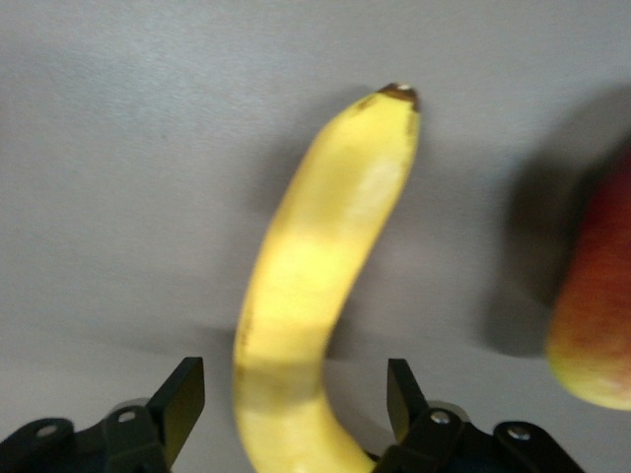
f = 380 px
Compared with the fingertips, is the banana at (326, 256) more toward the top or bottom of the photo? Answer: The banana at (326, 256) is closer to the top edge than the fingertips.
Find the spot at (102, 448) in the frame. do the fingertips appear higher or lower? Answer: The fingertips are higher in the frame.
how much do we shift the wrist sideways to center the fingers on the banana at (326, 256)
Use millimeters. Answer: That's 13 millimeters right.
